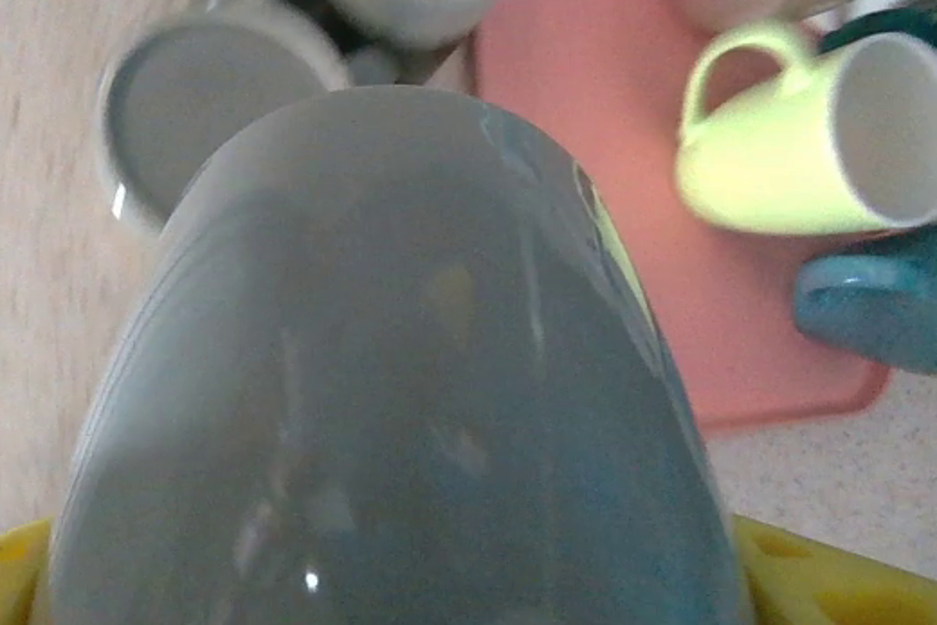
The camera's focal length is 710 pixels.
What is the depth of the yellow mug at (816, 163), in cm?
30.9
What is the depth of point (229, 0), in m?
0.260
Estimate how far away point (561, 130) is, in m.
0.361
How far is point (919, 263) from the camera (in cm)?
32.1
